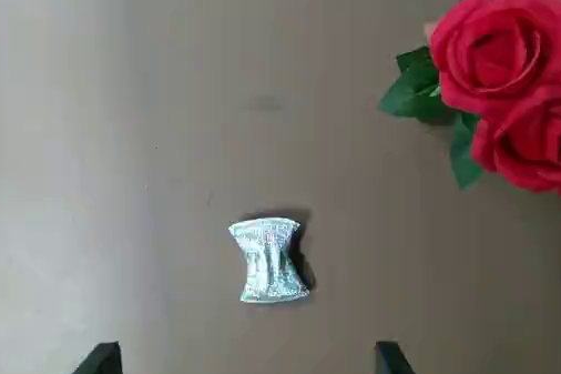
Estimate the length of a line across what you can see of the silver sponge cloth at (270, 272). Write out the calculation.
Real size: about 11.7 cm
Opposite edges: (262, 219), (275, 302)
Size in pixels = sqrt((275 - 262)^2 + (302 - 219)^2) = 84 px
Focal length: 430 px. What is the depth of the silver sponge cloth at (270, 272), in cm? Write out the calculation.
Distance = focal length * real size / size in pixels = 430 * 11.7 / 84 = 59.9 cm
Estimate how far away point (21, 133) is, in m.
0.59
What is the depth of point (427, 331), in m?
0.60
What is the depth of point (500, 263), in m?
0.59
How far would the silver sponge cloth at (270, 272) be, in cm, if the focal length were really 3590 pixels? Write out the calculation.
Distance = focal length * real size / size in pixels = 3590 * 11.7 / 84 = 500.0 cm
